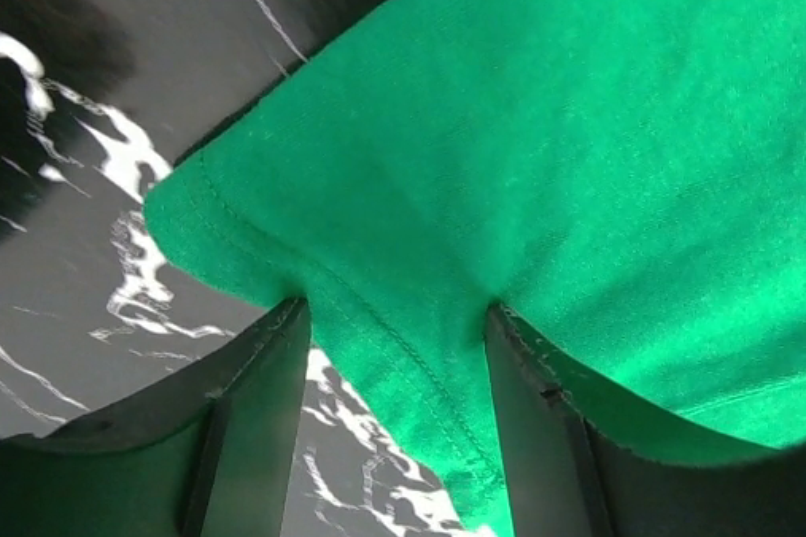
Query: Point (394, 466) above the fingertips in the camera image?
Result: No.
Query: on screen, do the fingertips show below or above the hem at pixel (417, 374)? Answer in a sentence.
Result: In the photo, the fingertips are above the hem at pixel (417, 374).
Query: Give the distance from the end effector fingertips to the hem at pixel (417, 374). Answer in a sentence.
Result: That's about 0.027 m.
